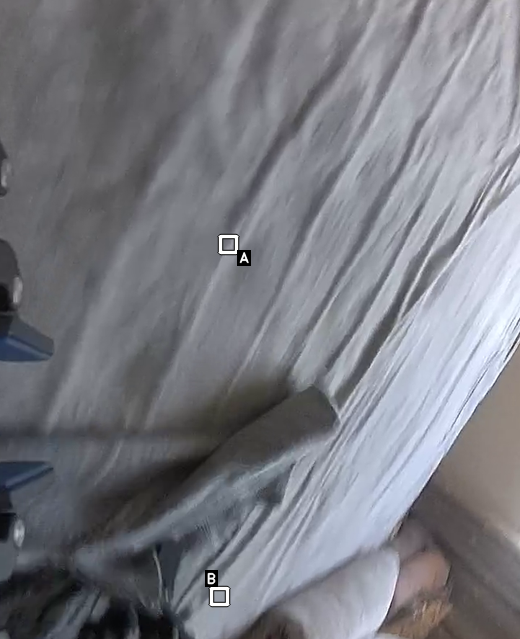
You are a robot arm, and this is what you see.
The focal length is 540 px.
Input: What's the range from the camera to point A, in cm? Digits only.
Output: 21.9
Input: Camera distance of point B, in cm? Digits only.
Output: 49.4
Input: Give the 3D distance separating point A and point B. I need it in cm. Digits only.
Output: 41.4
